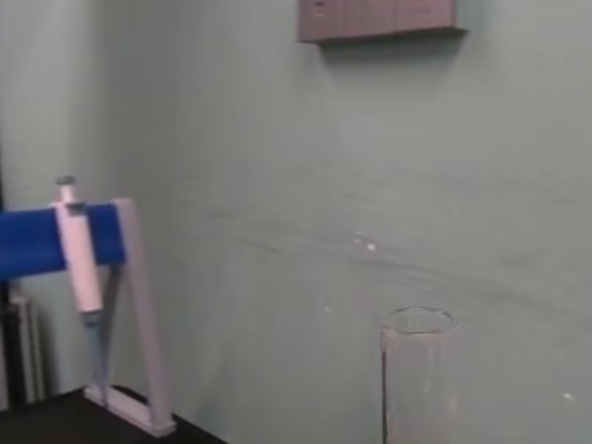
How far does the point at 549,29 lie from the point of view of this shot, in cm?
Maybe 69.9cm.
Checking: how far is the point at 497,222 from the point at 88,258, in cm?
Best guess: 47.3cm.
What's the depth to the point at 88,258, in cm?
Looks like 71.0cm.
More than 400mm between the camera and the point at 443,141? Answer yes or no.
yes
